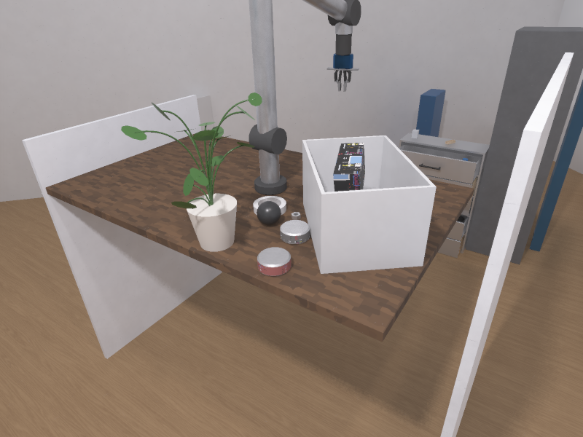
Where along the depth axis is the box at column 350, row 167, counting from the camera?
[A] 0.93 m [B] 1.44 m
A
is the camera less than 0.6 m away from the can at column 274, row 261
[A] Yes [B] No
B
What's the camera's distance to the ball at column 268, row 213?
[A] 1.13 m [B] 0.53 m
A
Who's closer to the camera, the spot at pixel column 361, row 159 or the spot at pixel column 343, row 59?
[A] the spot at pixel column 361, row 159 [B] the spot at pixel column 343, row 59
A
